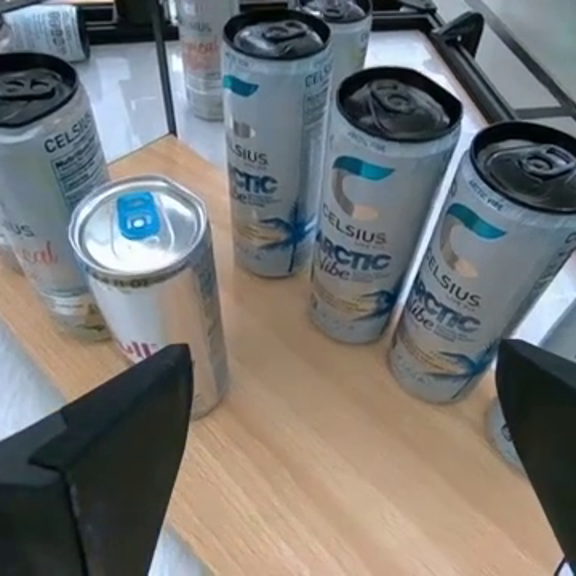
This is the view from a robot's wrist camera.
Input: Is the horizontal gap from the black-topped can at (15, 98) to the left edge bigger than half the image width?
[A] no
[B] yes
Output: [A]
Input: In a list sorted by decreasing x-coordinate, would an object exactly at the image centre come after or before the blue-and-silver can at (396, 120)?
[A] after
[B] before
Output: [A]
Input: If the black-topped can at (15, 98) were in the middle of the frame, which direction, left or right, would the camera turn to put the blue-and-silver can at (396, 120) there instead?
[A] left
[B] right
Output: [B]
